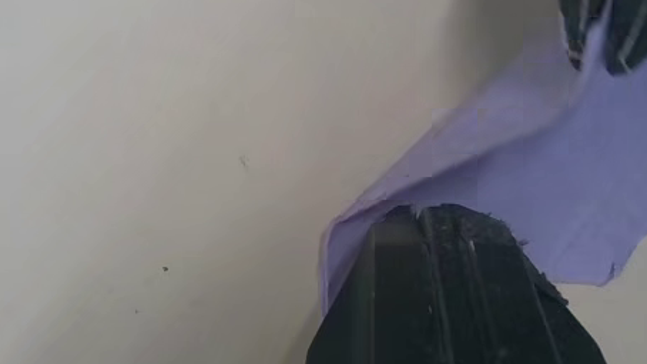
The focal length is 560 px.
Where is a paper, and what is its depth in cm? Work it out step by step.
Position in the image: (575, 156)
Endpoints: (480, 92), (625, 261)
Size in the image = sqrt((625 - 480)^2 + (261 - 92)^2) = 223 px
True size ≈ 4.4 cm
Depth = focal length * true size / size in the image = 560 * 4.4 / 223 = 11.0 cm
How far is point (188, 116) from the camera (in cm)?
10.8
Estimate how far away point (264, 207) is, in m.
0.103
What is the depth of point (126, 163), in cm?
10.3
